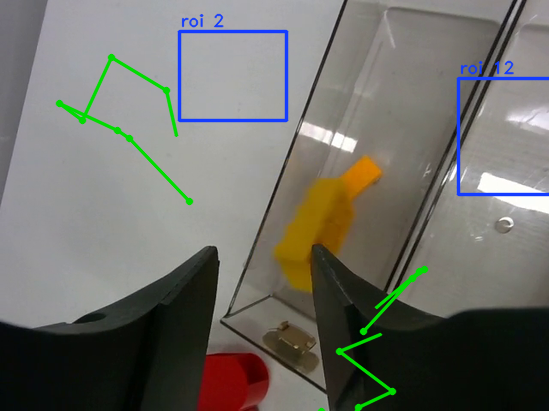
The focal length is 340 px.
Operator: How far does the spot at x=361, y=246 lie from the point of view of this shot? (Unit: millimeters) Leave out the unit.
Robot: 231
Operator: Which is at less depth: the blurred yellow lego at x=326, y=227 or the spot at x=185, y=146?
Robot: blurred yellow lego at x=326, y=227
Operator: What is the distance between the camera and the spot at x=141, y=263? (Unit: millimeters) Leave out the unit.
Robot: 320
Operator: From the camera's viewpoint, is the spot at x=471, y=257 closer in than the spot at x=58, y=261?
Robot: yes
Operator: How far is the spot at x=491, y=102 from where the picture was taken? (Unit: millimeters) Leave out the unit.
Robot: 199
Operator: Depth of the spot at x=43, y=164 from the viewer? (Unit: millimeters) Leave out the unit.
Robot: 392
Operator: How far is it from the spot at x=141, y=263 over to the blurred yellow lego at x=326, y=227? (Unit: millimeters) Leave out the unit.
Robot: 203
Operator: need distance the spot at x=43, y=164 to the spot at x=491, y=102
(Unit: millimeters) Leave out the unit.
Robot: 444
